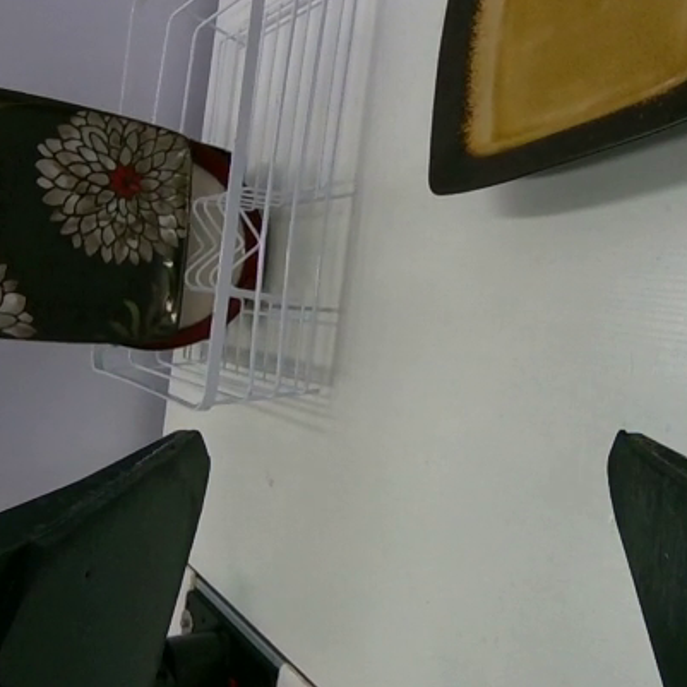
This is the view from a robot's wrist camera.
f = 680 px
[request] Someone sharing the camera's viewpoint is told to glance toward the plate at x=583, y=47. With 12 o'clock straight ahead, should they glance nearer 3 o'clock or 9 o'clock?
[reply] 3 o'clock
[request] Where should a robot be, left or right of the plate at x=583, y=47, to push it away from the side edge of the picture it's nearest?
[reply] Right
